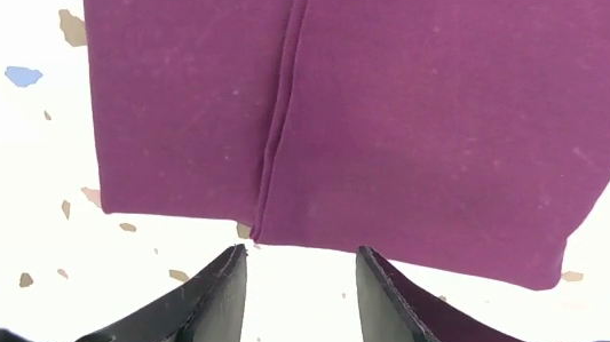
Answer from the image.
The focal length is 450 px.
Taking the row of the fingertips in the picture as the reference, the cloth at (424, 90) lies above it.
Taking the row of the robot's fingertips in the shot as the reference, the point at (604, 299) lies below it.
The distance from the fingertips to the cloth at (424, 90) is 99 millimeters.
